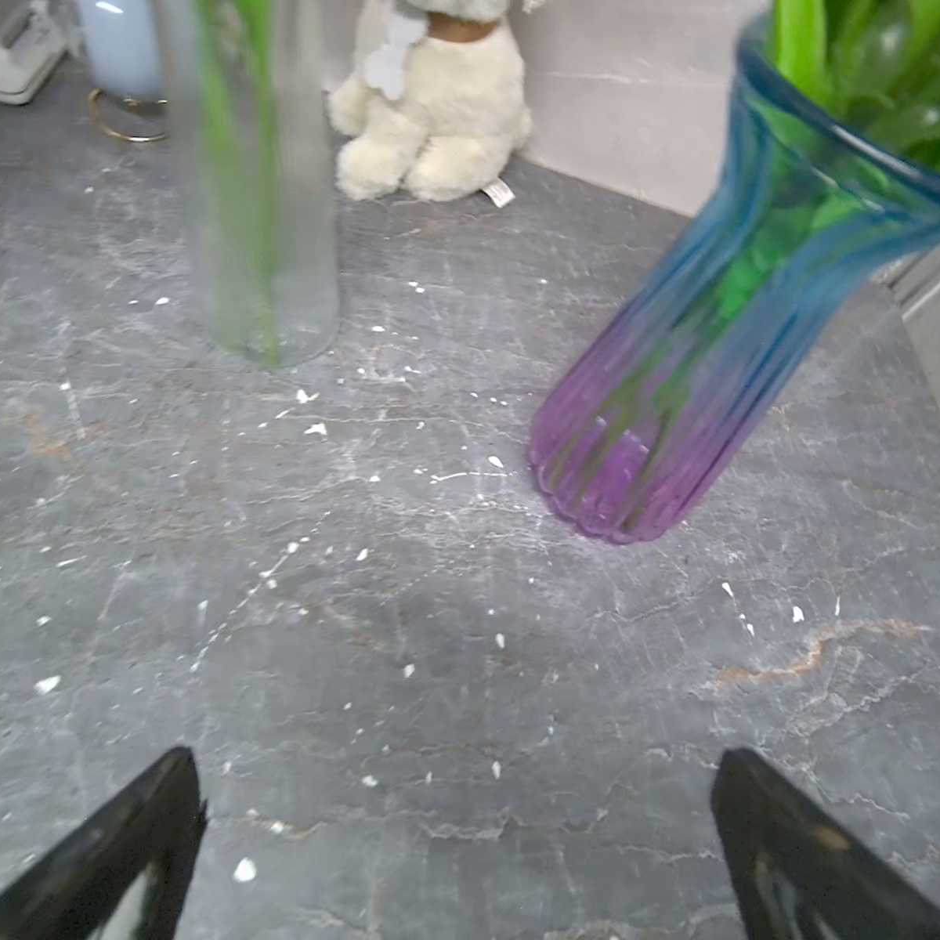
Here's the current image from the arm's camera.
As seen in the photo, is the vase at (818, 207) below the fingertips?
No.
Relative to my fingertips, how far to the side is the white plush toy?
3.1 centimetres left.
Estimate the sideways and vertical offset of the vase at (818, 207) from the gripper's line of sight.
10.4 centimetres right, then 8.4 centimetres up.
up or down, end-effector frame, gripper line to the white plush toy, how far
13.7 centimetres up.
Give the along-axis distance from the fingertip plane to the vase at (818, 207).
11.3 centimetres.
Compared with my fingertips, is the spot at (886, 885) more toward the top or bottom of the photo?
Bottom.
